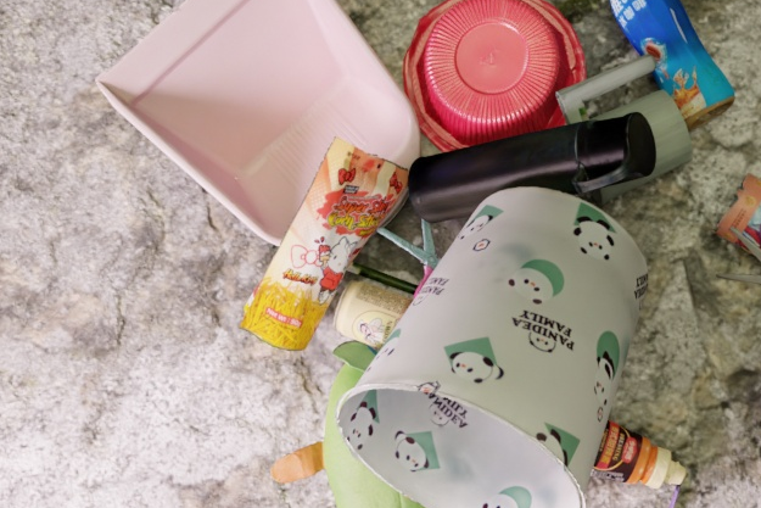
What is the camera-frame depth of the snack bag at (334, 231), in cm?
108.8
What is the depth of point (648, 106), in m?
1.06
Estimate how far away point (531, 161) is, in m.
1.03
